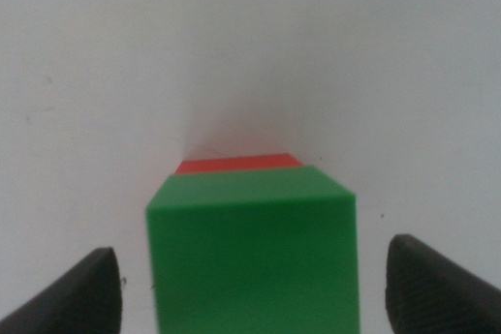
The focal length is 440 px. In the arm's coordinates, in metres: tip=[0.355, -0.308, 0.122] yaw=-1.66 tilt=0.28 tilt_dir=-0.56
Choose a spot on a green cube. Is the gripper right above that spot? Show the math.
Green cube: pixel (254, 250)
Going straight down, the gripper lands at: (258, 276)
Error right in the image ≈ -0.001 m
Error up in the image ≈ 0.007 m
Image right, in the arm's axes = (cos(yaw), sin(yaw)) = (cos(-1.66), sin(-1.66)) = (-0.089, -0.996)
Image up, in the arm's axes = (-sin(yaw), cos(yaw)) = (0.996, -0.089)
Move = error right · image right + error up · image up = -0.001 · (-0.089, -0.996) + 0.007 · (0.996, -0.089) = (0.007, 0.000) m
New position = tip + move = (0.355, -0.308) + (0.007, 0.000) = (0.362, -0.308) m
Length of the move = √(0.007² + 0.000²) = 0.007 m
Lined up (within 0.02 m)? 0.007 < 0.02, so yes
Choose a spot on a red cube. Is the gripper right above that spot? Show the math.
Red cube: pixel (236, 163)
Going straight down, the gripper lands at: (258, 276)
Error right in the image ≈ 0.002 m
Error up in the image ≈ 0.023 m
Image right, in the arm's axes = (cos(yaw), sin(yaw)) = (cos(-1.66), sin(-1.66)) = (-0.089, -0.996)
Image up, in the arm's axes = (-sin(yaw), cos(yaw)) = (0.996, -0.089)
Move = error right · image right + error up · image up = 0.002 · (-0.089, -0.996) + 0.023 · (0.996, -0.089) = (0.023, -0.004) m
New position = tip + move = (0.355, -0.308) + (0.023, -0.004) = (0.378, -0.312) m
Length of the move = √(0.023² + (-0.004)²) = 0.023 m
Lined up (within 0.02 m)? 0.023 ≥ 0.02, so no
